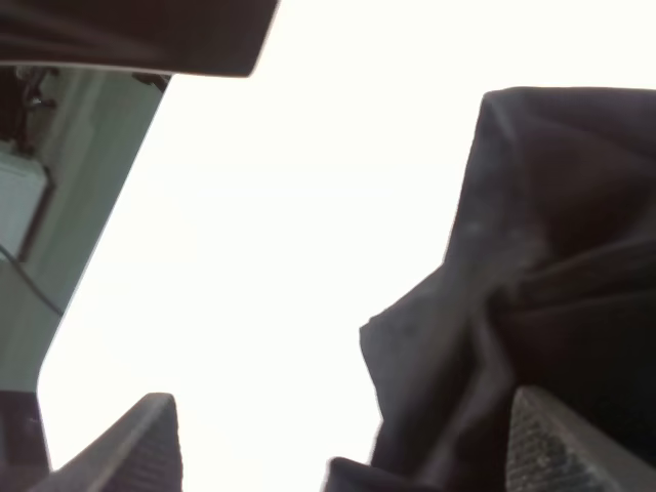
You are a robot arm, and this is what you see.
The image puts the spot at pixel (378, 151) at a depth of 32.6 cm.
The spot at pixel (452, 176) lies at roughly 28.3 cm from the camera.
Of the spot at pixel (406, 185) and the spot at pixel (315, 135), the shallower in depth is the spot at pixel (406, 185).
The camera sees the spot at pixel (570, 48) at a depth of 25.0 cm.
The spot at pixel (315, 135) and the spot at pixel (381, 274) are 10.9 cm apart.
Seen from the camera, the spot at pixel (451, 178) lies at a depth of 28.3 cm.
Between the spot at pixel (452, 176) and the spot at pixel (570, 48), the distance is 7.0 cm.
